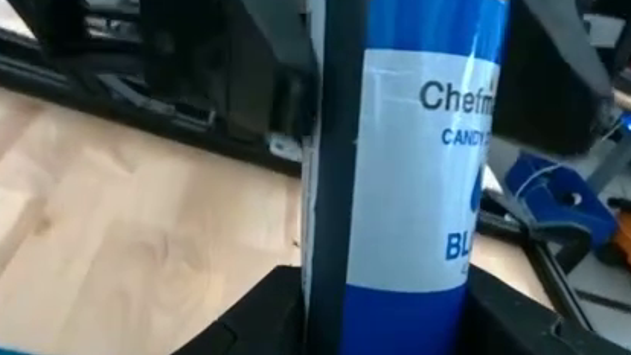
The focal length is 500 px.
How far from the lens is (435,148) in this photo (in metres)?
0.07

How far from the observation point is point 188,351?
6.3cm

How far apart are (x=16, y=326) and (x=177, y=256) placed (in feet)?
0.39

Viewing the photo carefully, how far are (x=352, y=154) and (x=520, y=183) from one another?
2886mm

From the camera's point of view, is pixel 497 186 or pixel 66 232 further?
pixel 497 186

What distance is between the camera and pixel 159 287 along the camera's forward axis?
0.35 metres

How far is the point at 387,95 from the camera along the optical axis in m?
0.07

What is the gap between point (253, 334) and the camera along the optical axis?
0.222ft

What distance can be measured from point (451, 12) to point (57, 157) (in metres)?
0.42

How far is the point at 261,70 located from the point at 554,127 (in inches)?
2.20

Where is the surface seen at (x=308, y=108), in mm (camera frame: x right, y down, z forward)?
(-1, -11, 78)

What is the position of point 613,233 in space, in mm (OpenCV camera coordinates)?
(1590, 300, 2529)

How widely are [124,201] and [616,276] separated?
2.74 meters

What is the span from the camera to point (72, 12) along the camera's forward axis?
0.15m

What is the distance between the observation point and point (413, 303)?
0.08 metres

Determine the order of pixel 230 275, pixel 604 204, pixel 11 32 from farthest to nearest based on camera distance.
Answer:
pixel 604 204 → pixel 11 32 → pixel 230 275

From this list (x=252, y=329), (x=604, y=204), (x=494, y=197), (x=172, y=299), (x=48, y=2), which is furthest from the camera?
(x=604, y=204)

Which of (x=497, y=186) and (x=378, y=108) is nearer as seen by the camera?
(x=378, y=108)

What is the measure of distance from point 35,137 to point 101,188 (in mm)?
81

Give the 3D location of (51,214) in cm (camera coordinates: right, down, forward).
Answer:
(-19.8, 2.8, 36.6)

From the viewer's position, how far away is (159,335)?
0.32 metres

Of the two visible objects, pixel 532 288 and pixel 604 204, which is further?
pixel 604 204

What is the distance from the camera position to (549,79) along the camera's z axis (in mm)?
89
